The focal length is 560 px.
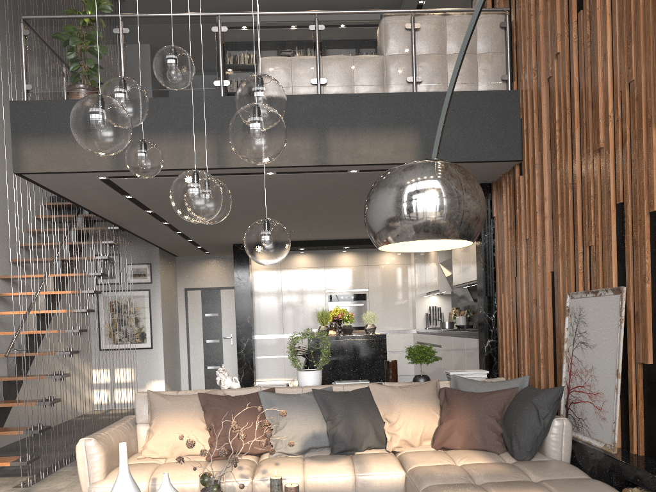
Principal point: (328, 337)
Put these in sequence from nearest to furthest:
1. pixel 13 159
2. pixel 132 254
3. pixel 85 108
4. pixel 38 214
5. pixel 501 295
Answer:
pixel 85 108 < pixel 13 159 < pixel 501 295 < pixel 38 214 < pixel 132 254

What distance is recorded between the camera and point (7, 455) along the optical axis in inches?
239

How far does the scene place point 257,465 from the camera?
12.8ft

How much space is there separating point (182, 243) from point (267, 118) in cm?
707

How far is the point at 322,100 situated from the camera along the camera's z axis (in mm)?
4766

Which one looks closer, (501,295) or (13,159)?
(13,159)

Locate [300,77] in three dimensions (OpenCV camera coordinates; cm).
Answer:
(-24, -224, 483)

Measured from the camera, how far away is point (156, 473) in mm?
3588

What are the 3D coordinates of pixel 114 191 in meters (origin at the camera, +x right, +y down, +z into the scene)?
(-2.07, -1.41, 5.44)

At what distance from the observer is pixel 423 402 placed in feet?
13.5

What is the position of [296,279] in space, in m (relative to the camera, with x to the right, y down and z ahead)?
(-0.53, -0.98, 9.51)

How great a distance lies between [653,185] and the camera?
3034mm

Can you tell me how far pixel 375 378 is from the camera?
643cm

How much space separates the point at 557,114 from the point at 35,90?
167 inches

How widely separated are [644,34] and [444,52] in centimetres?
209

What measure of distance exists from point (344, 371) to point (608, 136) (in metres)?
3.71

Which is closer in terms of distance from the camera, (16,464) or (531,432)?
(531,432)

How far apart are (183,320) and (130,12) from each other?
5.01 m

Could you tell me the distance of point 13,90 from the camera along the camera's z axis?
7070 millimetres

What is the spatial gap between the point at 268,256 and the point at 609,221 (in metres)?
2.18

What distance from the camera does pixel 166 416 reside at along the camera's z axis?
4.04 m

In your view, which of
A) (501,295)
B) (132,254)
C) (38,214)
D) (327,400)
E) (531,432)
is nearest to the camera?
(531,432)
